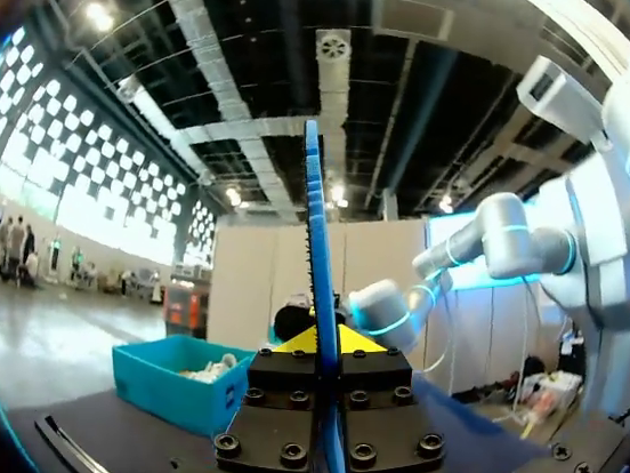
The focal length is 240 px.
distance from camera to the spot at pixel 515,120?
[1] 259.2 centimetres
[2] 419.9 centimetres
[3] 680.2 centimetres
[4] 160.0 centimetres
[2] 419.9 centimetres
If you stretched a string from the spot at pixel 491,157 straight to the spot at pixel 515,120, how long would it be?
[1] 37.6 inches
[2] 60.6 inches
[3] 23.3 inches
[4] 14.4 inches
[2] 60.6 inches
